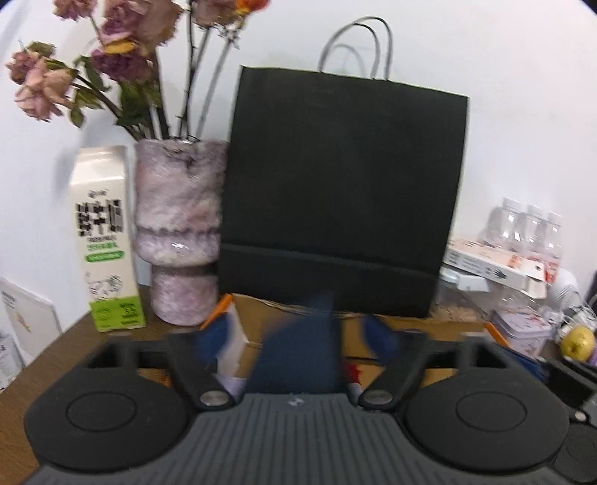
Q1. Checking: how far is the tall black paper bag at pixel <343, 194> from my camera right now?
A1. 27.7 centimetres

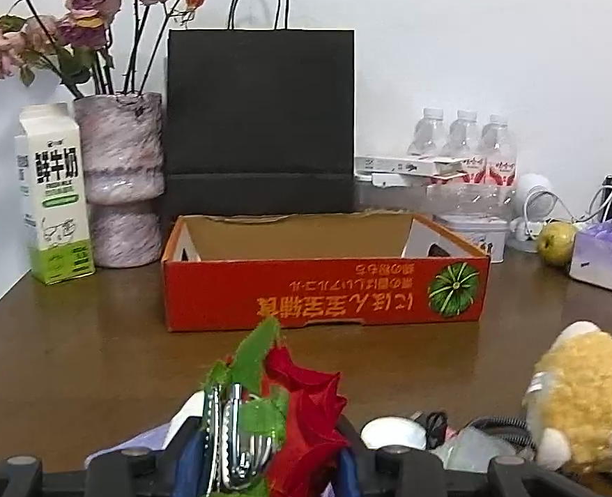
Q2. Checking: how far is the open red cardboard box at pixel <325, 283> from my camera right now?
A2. 49.2 centimetres

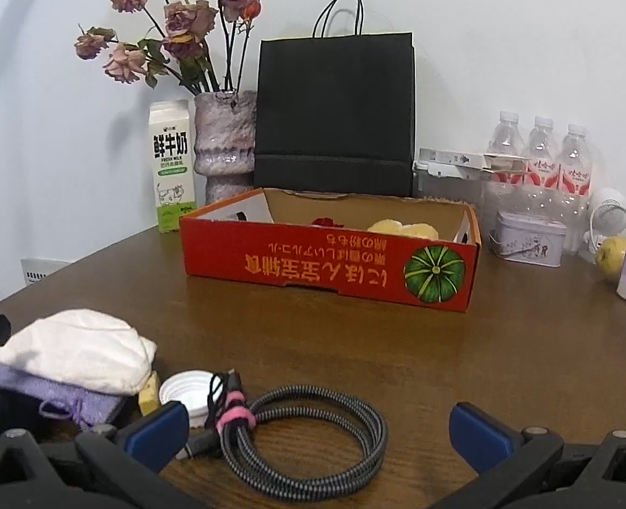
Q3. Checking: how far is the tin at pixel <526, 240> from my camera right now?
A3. 52.3 centimetres

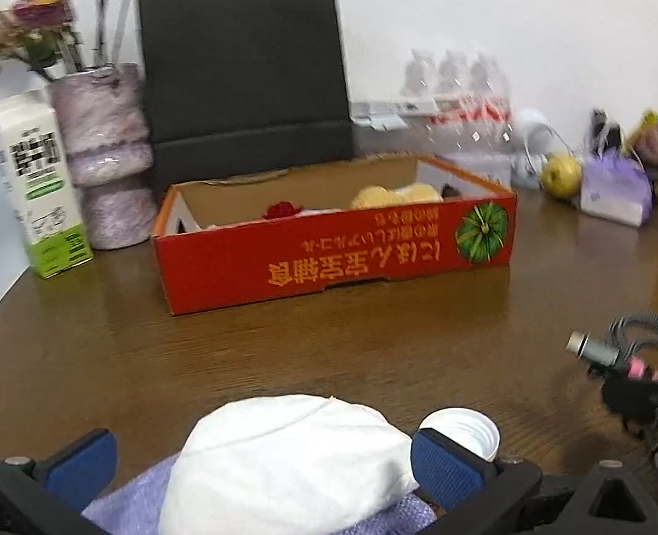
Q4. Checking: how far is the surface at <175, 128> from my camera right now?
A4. 53.4 centimetres

